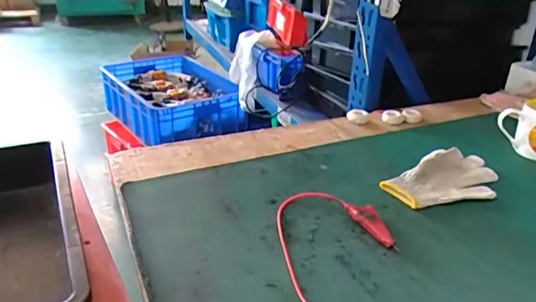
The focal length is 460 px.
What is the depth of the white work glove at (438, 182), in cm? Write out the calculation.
Endpoints: (378, 186), (493, 170)
Physical span ≈ 18.6 cm
Span in the image = sqrt((493 - 378)^2 + (186 - 170)^2) = 116 px
Depth = focal length * physical span / span in the image = 460 * 18.6 / 116 = 73.8 cm
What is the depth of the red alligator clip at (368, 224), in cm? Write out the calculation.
Endpoints: (344, 203), (394, 246)
Physical span ≈ 8.8 cm
Span in the image = sqrt((394 - 344)^2 + (246 - 203)^2) = 66 px
Depth = focal length * physical span / span in the image = 460 * 8.8 / 66 = 61.3 cm
